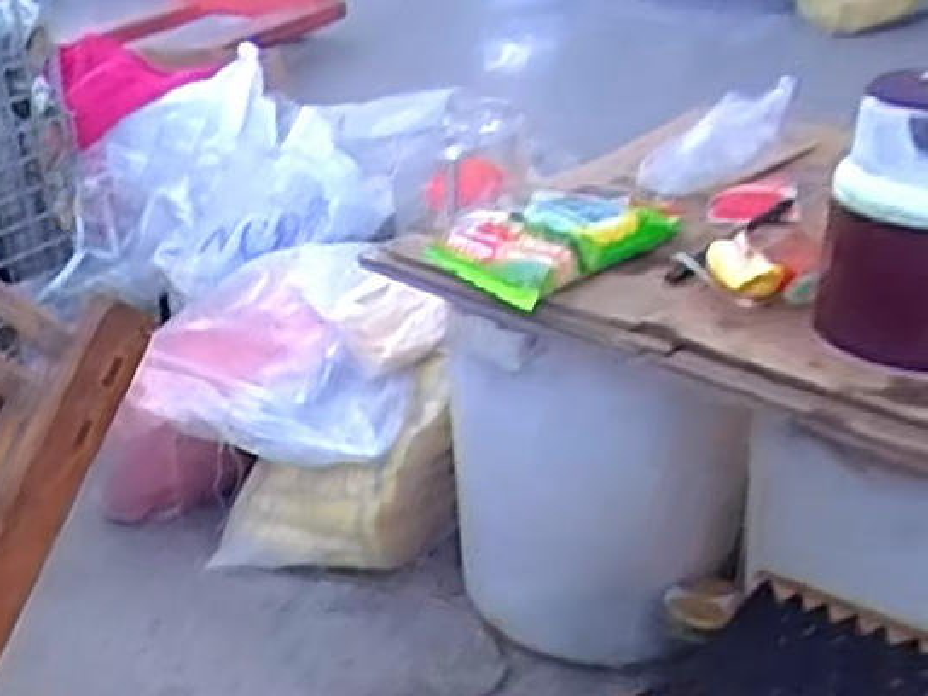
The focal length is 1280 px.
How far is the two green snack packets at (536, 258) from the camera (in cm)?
128.3
